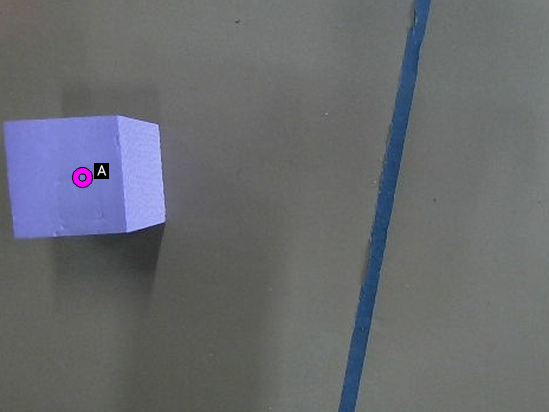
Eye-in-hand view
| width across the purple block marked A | 83 mm |
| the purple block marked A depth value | 280 mm |
